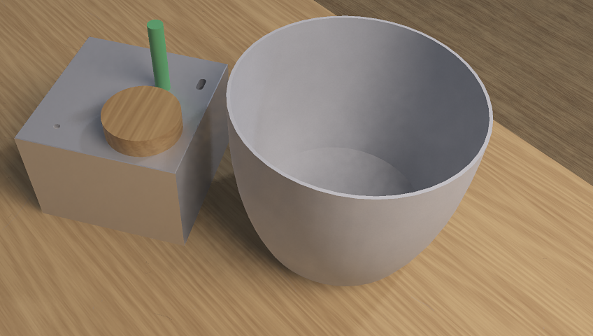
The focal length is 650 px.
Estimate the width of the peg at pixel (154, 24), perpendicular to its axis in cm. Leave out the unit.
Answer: 1
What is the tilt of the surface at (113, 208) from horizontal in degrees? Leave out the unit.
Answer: 90
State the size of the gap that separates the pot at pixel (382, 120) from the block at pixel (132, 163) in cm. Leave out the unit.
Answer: 2
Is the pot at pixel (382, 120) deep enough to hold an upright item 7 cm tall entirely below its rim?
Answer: Yes.
